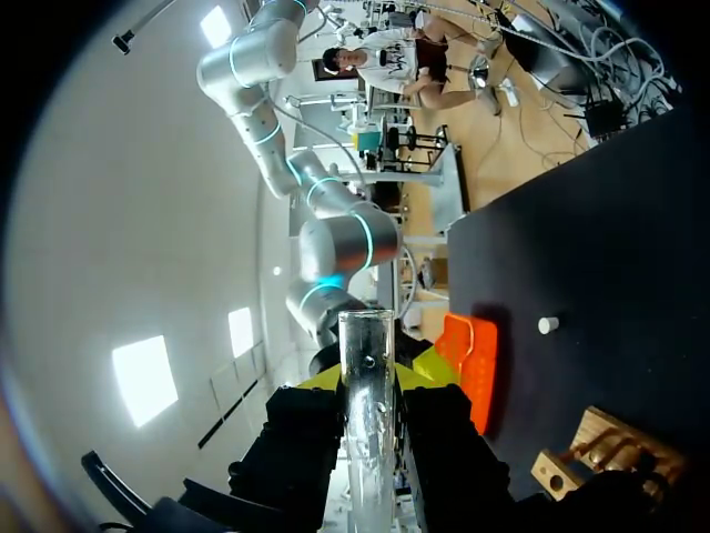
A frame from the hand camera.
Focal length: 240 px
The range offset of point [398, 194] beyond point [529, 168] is 3.56 m.
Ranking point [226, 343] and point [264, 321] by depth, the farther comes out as point [264, 321].
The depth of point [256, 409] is 2.91 m.
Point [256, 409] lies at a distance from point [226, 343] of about 1.28 m.
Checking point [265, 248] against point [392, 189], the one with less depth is point [265, 248].
